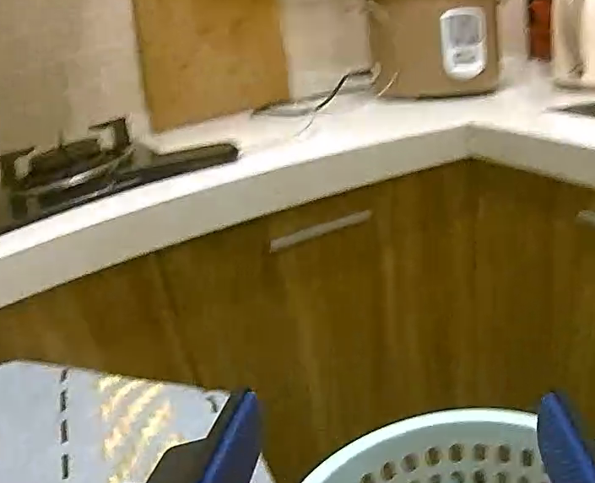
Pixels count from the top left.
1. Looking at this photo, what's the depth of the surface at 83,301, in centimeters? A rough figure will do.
54 centimeters
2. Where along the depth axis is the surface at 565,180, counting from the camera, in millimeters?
570 millimeters
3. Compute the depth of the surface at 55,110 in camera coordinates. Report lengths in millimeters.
971 millimeters
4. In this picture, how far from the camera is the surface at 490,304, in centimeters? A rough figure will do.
78 centimeters
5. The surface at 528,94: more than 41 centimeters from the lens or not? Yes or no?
yes
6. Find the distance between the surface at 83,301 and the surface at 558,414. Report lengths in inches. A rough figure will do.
21 inches
